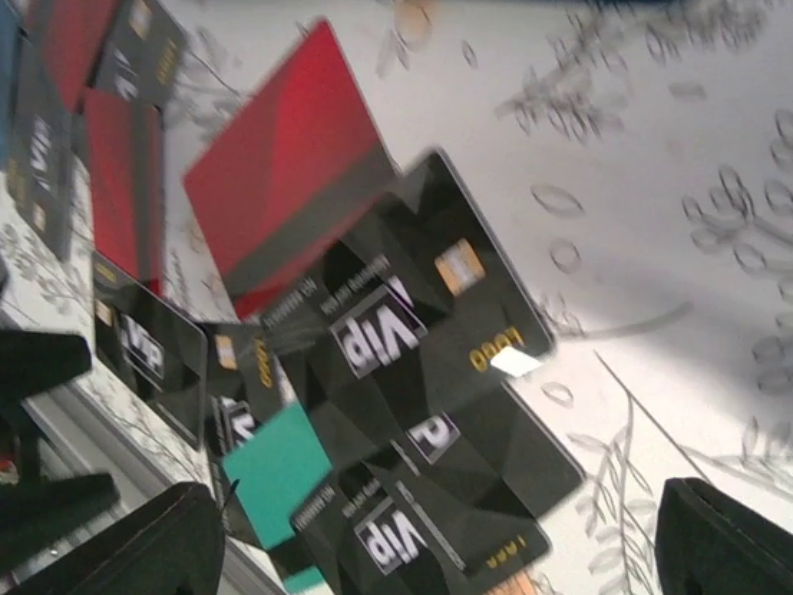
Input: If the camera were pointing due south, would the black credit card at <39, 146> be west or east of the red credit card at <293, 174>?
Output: east
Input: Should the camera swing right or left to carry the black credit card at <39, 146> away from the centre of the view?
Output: right
